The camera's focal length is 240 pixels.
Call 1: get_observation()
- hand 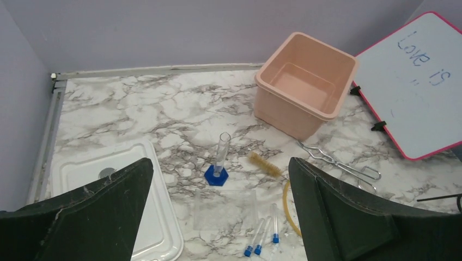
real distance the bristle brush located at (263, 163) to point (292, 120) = 13.3 cm.
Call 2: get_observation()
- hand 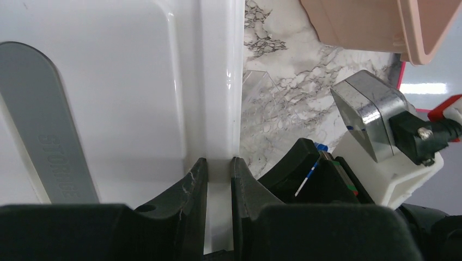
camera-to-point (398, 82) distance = 51.5 cm.
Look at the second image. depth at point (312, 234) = 3.2 cm.
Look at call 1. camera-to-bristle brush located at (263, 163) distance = 58.8 cm.
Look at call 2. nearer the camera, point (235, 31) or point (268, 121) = Point (235, 31).
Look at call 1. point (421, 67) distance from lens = 69.7 cm.
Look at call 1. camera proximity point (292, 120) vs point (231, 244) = Point (231, 244).
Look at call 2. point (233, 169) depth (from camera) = 12.1 cm.
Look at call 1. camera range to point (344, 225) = 8.0 cm.
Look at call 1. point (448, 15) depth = 72.9 cm.
